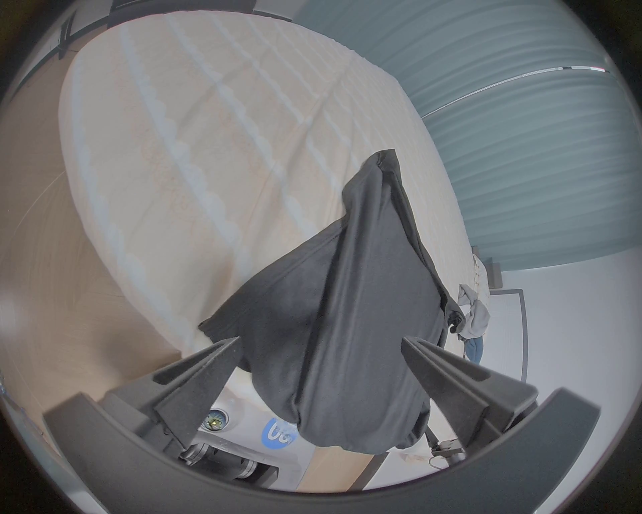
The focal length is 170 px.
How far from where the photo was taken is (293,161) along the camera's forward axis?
0.169 m

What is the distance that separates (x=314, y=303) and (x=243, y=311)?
0.064m

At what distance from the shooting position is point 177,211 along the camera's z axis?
0.332 ft

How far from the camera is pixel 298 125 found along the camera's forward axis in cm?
18.1

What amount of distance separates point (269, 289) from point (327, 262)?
67mm

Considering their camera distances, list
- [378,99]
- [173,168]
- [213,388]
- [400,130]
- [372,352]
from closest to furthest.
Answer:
[213,388], [173,168], [372,352], [378,99], [400,130]

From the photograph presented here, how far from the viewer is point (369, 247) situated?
19.4cm

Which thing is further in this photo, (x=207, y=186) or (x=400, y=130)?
(x=400, y=130)

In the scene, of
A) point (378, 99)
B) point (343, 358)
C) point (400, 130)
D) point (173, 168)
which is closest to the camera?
point (173, 168)

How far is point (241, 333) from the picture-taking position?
11.4 centimetres

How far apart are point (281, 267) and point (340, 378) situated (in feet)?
0.445

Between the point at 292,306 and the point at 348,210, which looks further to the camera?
the point at 348,210

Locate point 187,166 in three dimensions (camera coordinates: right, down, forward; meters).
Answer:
(-0.105, -0.070, 0.106)

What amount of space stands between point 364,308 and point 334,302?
54 millimetres

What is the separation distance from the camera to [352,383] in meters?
0.173

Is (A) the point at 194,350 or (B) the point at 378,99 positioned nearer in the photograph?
(A) the point at 194,350

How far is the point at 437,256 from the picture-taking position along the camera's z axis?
427mm

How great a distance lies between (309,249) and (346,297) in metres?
0.066

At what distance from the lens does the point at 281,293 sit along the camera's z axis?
13.7cm

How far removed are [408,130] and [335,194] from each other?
55.5cm

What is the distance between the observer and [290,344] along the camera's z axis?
137mm

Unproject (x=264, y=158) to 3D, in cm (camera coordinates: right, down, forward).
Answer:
(-5.3, -9.4, 15.0)

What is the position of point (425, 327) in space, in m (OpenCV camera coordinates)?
(0.227, 0.154, 0.322)
